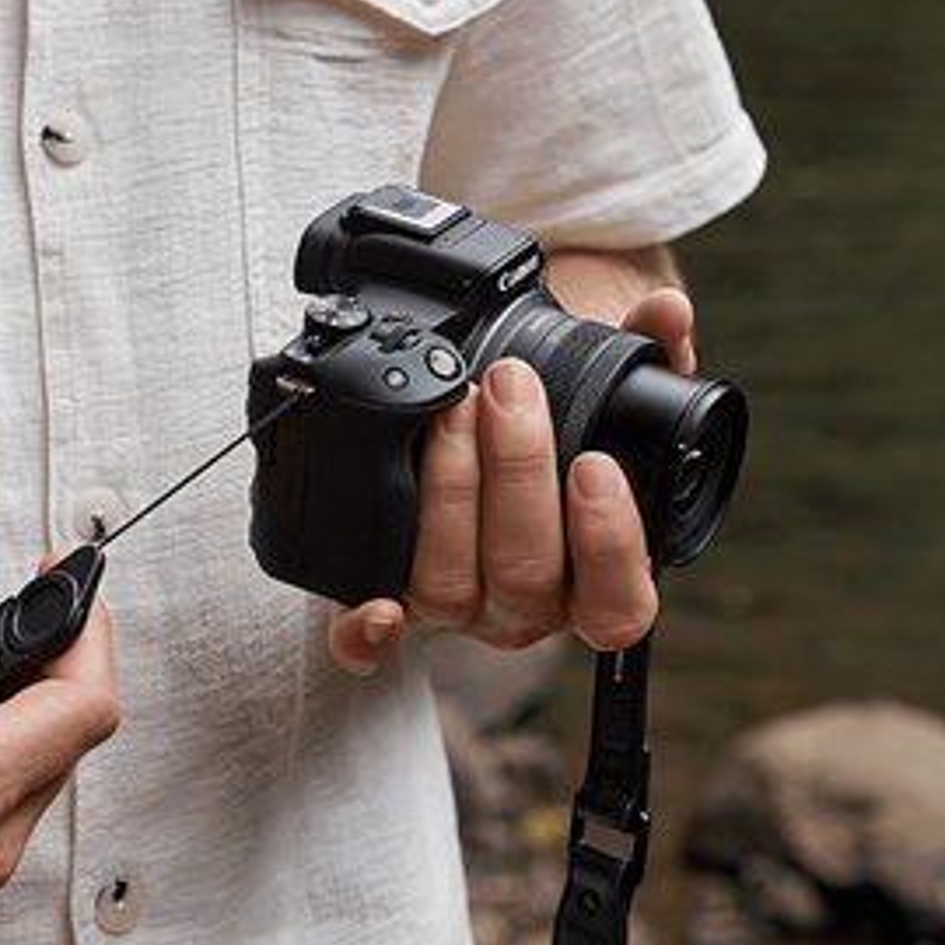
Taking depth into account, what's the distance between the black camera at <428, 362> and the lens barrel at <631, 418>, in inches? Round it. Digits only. 2
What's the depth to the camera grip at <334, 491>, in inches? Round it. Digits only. 33
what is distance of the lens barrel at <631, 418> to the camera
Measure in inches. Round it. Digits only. 34
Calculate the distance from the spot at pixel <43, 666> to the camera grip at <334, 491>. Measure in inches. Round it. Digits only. 4
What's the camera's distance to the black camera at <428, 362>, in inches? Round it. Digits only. 33
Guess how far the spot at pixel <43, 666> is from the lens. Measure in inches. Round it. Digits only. 31
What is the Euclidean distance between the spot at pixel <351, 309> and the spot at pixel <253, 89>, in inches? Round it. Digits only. 3
